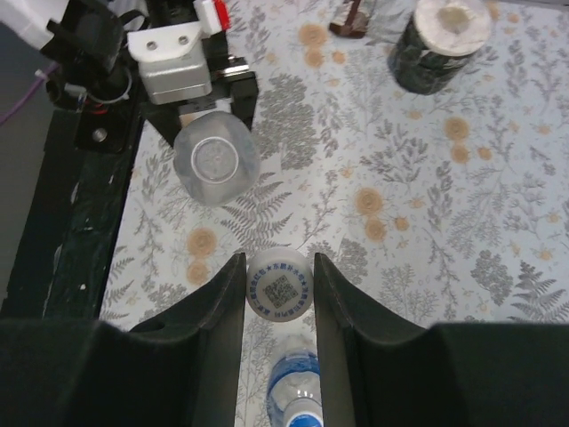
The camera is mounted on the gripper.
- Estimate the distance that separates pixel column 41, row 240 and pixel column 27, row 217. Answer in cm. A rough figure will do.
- I get 4 centimetres.
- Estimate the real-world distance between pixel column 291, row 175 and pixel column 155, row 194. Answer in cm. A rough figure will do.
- 19 centimetres or so.
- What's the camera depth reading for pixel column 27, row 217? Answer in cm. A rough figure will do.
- Close to 47 centimetres.
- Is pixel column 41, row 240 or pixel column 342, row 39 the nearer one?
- I'd say pixel column 41, row 240.
